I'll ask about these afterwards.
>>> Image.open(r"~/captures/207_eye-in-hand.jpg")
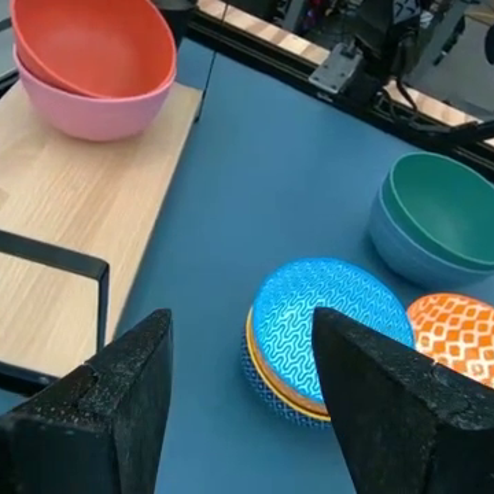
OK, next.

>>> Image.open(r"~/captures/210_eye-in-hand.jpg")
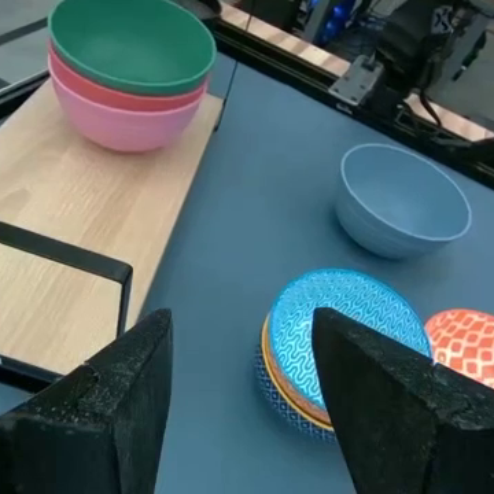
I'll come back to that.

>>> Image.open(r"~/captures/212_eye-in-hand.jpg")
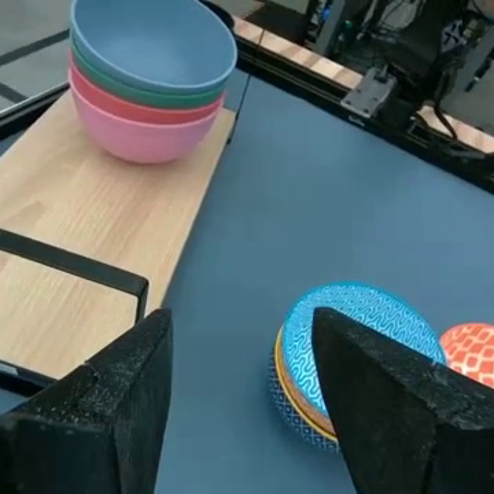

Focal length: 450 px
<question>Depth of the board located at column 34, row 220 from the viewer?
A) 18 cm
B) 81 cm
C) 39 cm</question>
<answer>C) 39 cm</answer>
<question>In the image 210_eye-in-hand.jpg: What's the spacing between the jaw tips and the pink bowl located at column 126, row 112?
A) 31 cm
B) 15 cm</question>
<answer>A) 31 cm</answer>
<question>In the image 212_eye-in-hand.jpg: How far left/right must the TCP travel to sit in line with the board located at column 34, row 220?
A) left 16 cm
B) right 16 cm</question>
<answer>A) left 16 cm</answer>
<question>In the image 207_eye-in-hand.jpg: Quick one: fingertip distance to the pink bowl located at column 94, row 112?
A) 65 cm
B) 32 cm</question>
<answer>B) 32 cm</answer>
